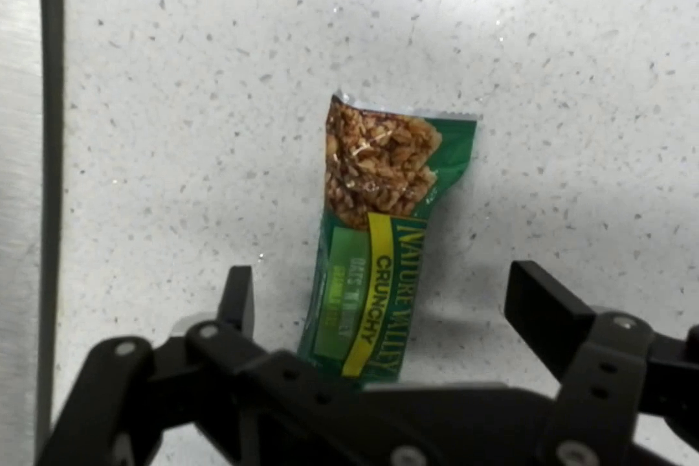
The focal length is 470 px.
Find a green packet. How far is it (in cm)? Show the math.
Position in the image: (397, 157)
Opposite edges: (357, 378), (402, 114)
Apparent size = √((402 - 357)² + (378 - 114)²) = 268 px
Physical size ≈ 10.2 cm
Distance = focal length × physical size / apparent size = 470 × 10.2 / 268 = 17.9 cm
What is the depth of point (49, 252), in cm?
20.0
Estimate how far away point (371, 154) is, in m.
0.169
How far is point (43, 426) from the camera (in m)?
0.229
